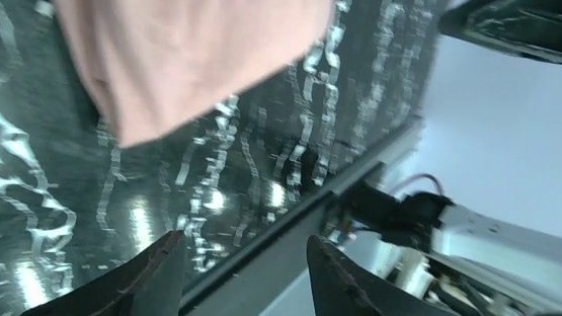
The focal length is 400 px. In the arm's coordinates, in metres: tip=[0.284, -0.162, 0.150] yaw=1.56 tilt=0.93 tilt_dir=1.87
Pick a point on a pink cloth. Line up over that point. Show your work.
Pink cloth: at (172, 26)
Where the gripper would land: (52, 134)
Error right in the picture ≈ 0.066 m
Error up in the picture ≈ 0.050 m
Picture right, in the arm's axes = (cos(yaw), sin(yaw)) = (cos(1.56), sin(1.56)) = (0.011, 1.000)
Picture up, in the arm's axes = (-sin(yaw), cos(yaw)) = (-1.000, 0.011)
Move = error right · picture right + error up · picture up = 0.066 · (0.011, 1.000) + 0.050 · (-1.000, 0.011) = (-0.049, 0.067) m
Target = tip + move = (0.284, -0.162) + (-0.049, 0.067) = (0.235, -0.095) m
Length of the move = √((-0.049)² + 0.067²) = 0.083 m
Lined up already (within 0.02 m)? 0.083 ≥ 0.02, so no
